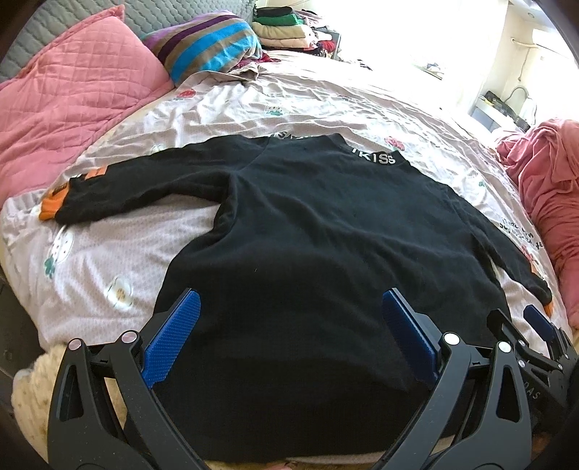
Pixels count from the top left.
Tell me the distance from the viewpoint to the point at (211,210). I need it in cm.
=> 24 cm
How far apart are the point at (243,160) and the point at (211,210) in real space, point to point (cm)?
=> 10 cm
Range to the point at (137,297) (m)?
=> 0.15 m
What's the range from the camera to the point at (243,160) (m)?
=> 0.30 m
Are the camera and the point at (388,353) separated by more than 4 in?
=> Yep
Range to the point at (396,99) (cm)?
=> 81 cm
